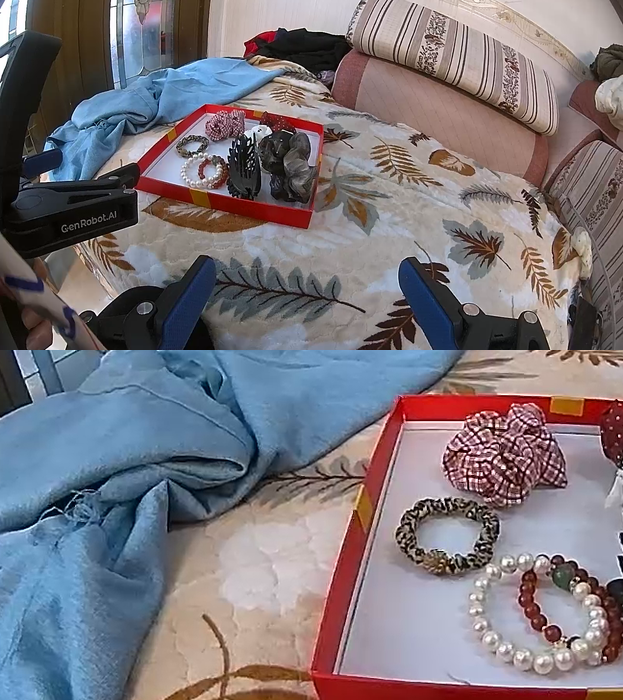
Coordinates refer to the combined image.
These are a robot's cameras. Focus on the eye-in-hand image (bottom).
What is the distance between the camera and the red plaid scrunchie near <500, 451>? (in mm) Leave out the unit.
338
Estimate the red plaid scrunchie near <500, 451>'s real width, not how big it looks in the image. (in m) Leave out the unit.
0.073
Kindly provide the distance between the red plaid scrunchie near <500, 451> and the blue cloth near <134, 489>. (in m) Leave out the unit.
0.225
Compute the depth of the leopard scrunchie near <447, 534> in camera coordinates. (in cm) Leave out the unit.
33.1
